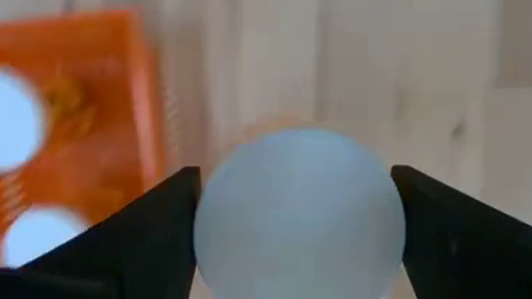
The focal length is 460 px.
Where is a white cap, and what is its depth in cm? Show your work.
Pixel: (301, 217)
Opposite edges: (195, 231), (405, 231)
Size in the image = 405 − 195 = 210 px
True size ≈ 4.4 cm
Distance = focal length × true size ÷ size in the image = 460 × 4.4 ÷ 210 = 9.6 cm
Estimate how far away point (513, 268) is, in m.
0.062
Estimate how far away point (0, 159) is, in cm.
20.3
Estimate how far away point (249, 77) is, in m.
0.257
